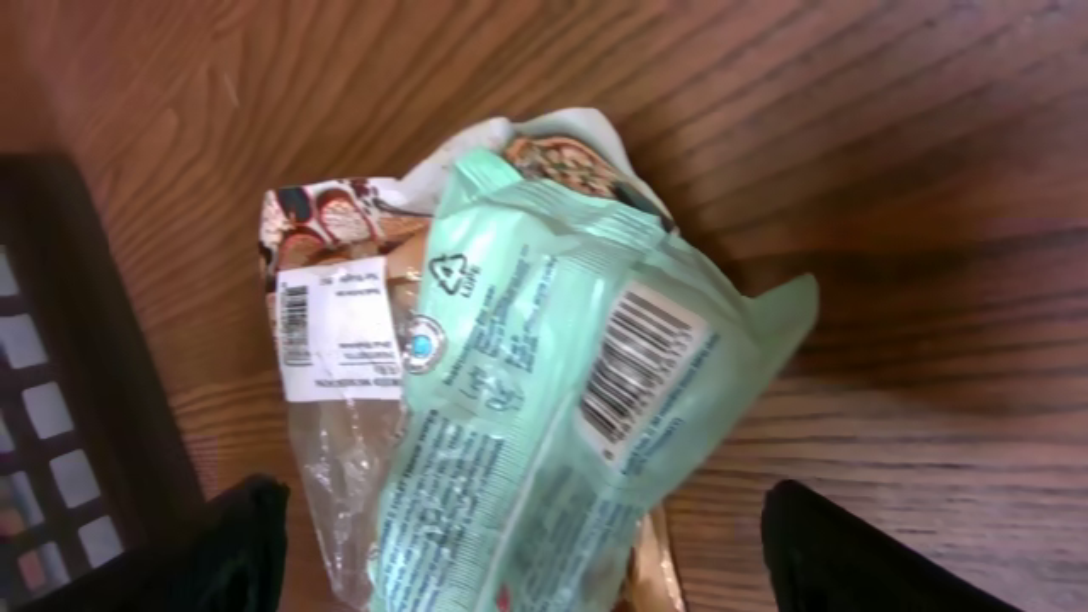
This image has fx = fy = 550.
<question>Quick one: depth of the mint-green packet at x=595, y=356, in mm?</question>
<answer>100 mm</answer>
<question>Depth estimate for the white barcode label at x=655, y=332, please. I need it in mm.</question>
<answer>94 mm</answer>
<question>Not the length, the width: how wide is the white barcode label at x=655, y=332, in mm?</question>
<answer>14 mm</answer>
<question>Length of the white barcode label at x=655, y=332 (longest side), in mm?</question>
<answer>28 mm</answer>
